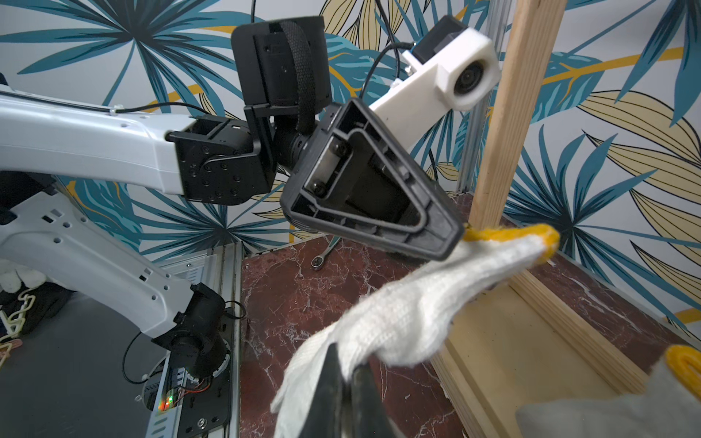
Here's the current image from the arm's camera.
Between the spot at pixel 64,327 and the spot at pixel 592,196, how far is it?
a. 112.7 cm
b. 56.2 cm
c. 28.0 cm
a
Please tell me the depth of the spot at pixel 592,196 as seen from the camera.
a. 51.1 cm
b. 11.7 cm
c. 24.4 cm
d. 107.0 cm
a
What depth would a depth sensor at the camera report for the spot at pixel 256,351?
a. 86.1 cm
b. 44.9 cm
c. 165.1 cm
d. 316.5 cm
b
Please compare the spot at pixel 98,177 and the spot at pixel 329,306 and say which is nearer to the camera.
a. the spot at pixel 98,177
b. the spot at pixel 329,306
a
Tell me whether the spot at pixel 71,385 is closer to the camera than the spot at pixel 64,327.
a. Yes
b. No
a
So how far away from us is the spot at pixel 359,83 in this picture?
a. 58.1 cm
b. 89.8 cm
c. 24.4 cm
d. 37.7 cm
a
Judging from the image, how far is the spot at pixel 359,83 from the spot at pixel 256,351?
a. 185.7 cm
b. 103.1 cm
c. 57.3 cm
c
